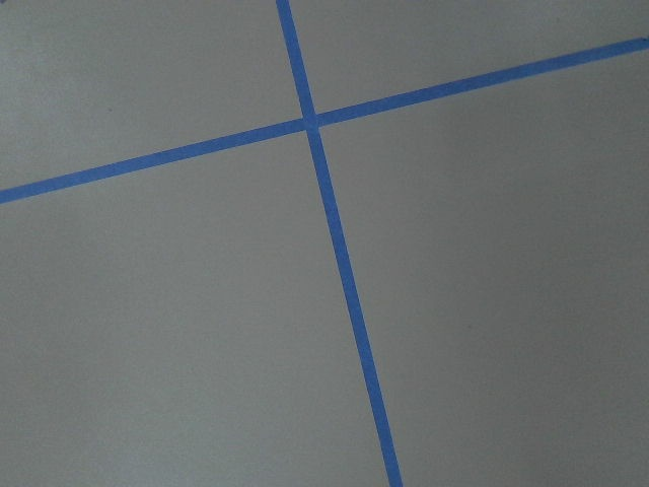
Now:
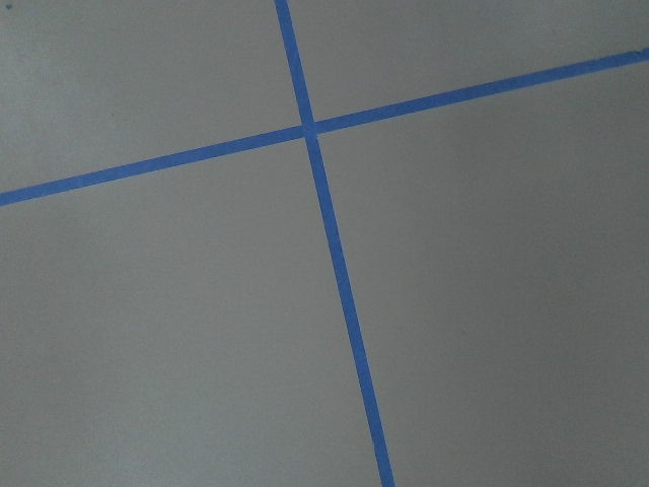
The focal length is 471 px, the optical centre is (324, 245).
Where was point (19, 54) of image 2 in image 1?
[14, 49]
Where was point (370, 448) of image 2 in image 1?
[377, 446]
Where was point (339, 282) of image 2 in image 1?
[342, 277]
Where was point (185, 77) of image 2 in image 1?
[183, 71]
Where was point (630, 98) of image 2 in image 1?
[635, 86]
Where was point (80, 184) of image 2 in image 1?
[78, 180]
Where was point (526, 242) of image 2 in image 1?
[532, 234]
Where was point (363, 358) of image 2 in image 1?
[368, 354]
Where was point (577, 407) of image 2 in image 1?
[586, 400]
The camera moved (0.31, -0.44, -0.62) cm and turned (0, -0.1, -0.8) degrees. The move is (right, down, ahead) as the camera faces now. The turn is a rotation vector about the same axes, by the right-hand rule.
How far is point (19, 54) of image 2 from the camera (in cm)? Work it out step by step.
Same point in image 1: (14, 49)
Lens distortion: small
Without the rotation = (14, 49) rotated by (0, 0.1, 0.8) degrees = (18, 45)
Parallax in y = 45 - 54 = -9 px, too small to triangulate
Depth ≈ 37.4 cm
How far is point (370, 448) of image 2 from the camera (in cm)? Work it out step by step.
Same point in image 1: (377, 446)
Lens distortion: small
Without the rotation = (377, 446) rotated by (0, 0.1, 0.8) degrees = (375, 447)
Parallax in x = 375 - 370 = 5 px, too small to triangulate
Depth ≈ 37.2 cm
